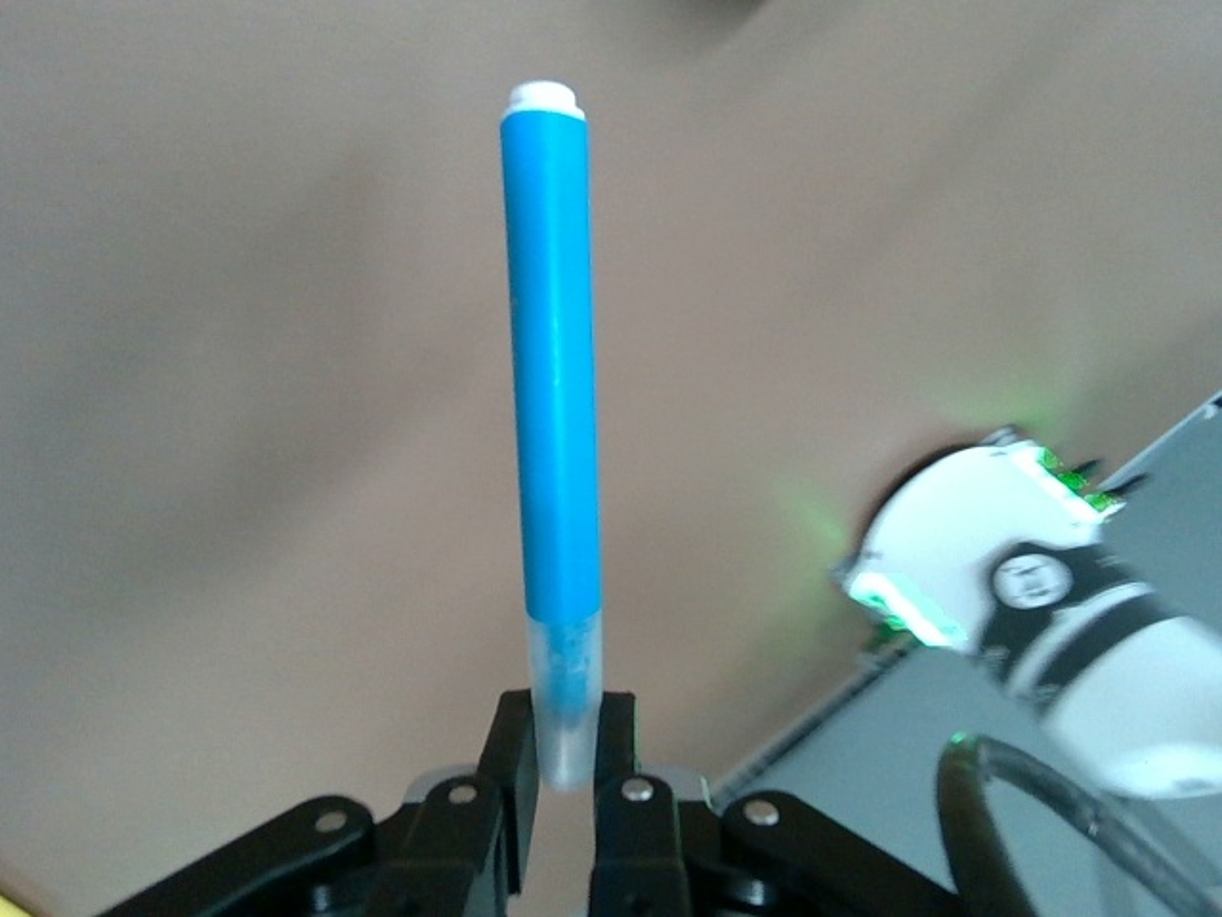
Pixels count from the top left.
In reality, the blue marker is 13 mm wide.
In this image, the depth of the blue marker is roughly 115 mm.
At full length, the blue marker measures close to 130 mm.
